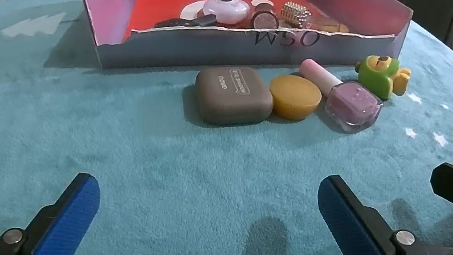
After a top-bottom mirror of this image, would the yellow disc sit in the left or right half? right
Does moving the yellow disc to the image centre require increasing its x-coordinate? no
